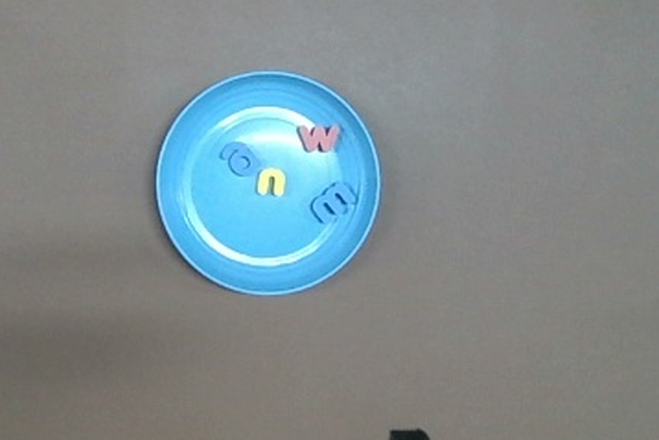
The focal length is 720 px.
Not the length, the width: how wide is the plate at (267, 175)?
Answer:
8 in.
What is the distance between the camera and the plate at (267, 175)?
Answer:
26 in.
